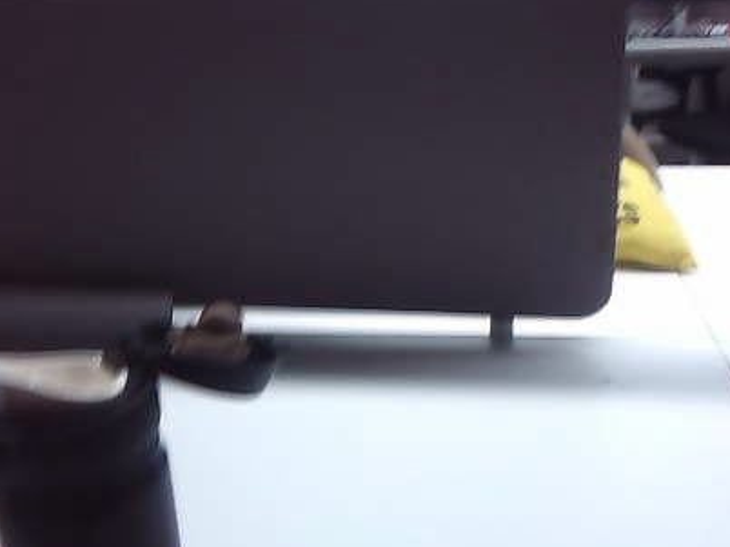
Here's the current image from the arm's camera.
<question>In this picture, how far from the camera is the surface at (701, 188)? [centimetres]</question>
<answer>It's roughly 132.5 cm from the lens.</answer>
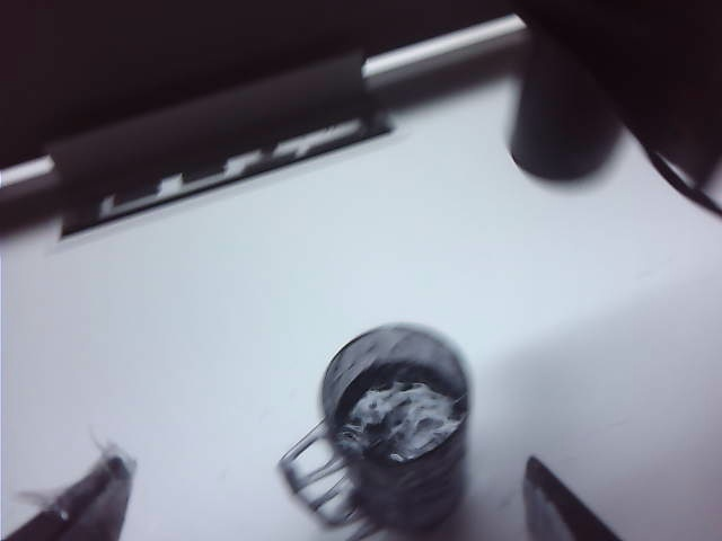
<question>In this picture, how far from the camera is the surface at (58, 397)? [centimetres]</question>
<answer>It's roughly 39.2 cm from the lens.</answer>
